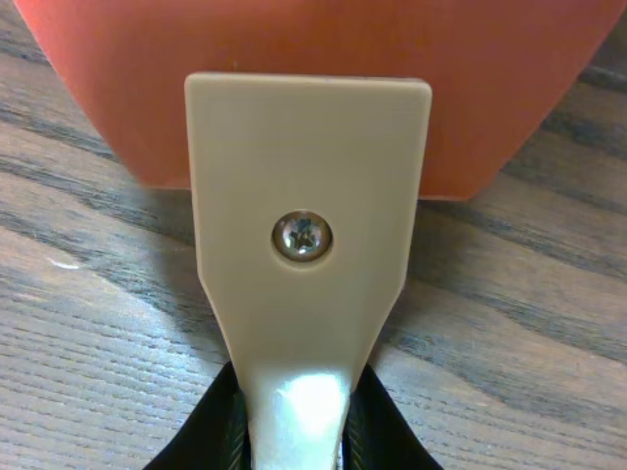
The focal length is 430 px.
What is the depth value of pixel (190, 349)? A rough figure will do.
4 inches
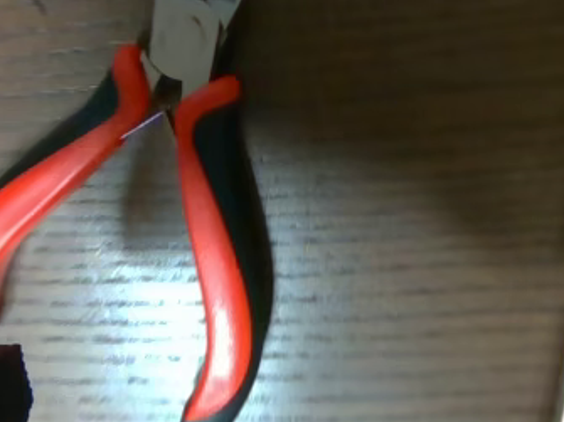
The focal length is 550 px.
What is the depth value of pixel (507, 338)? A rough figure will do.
5 inches
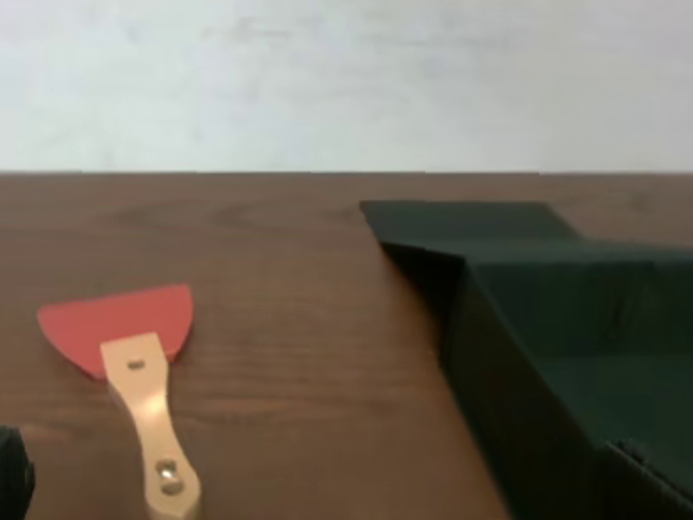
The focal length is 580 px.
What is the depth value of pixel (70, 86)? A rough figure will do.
20 inches
